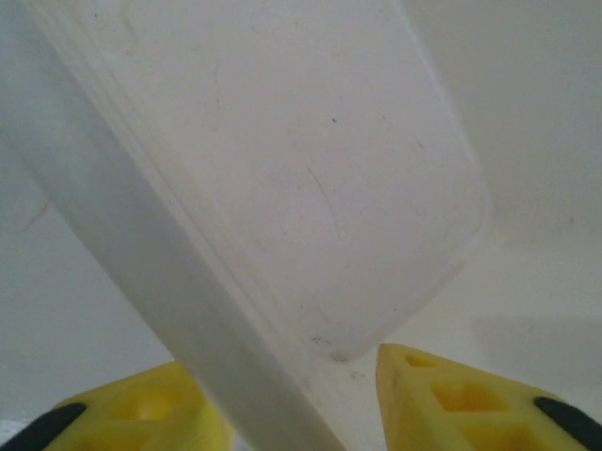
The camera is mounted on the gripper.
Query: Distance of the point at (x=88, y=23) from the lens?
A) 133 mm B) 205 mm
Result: B
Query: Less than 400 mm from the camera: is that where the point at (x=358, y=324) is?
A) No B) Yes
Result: B
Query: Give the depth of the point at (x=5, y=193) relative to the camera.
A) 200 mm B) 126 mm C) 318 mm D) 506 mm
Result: A
